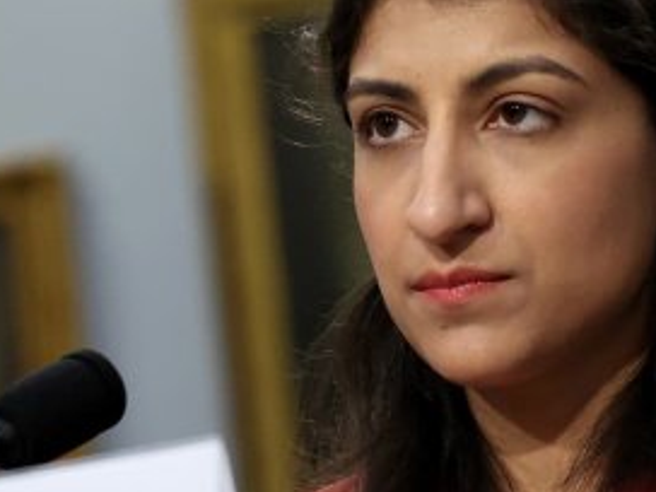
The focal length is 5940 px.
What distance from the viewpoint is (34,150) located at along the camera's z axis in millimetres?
13723

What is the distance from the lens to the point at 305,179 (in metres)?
13.1

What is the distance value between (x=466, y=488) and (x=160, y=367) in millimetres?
6965

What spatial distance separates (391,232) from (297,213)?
281 inches

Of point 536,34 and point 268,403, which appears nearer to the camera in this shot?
point 536,34

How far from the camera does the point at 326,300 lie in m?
13.0

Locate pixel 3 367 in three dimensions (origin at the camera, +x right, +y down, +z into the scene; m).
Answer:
(-0.74, 0.28, 13.53)

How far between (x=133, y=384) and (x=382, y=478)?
6.97m

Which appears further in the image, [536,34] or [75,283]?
[75,283]

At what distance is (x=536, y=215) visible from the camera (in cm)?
600

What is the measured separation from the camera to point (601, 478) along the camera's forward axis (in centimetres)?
628

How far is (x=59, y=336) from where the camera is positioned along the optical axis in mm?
13378

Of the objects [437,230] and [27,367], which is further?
[27,367]

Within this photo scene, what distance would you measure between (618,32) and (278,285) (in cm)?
698

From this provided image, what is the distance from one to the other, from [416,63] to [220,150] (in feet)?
23.5

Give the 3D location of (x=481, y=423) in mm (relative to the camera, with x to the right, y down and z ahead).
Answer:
(168, 195, 6525)

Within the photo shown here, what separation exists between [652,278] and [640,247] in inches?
10.5

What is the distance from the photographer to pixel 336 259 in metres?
13.1

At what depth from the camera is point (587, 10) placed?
6.15m

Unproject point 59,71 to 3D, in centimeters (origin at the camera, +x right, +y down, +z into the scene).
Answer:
(-62, -40, 1371)

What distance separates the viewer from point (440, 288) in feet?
19.6
